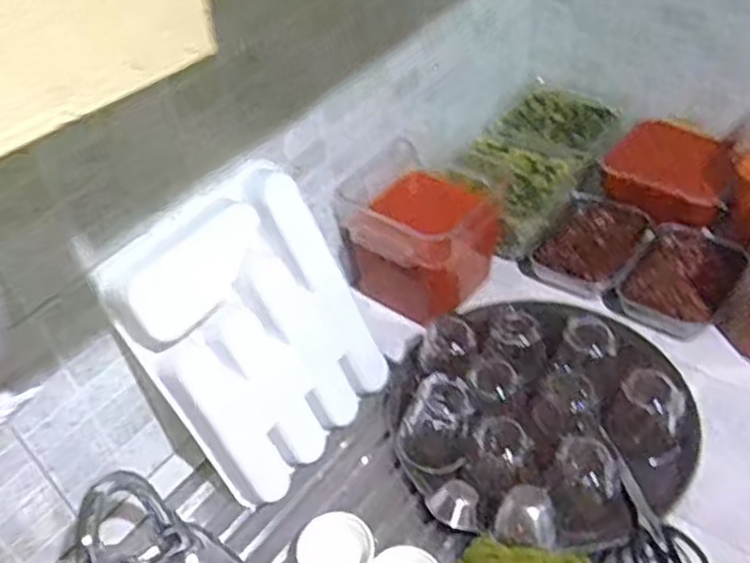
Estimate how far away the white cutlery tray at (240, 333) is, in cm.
78.5
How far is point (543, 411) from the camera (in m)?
0.79
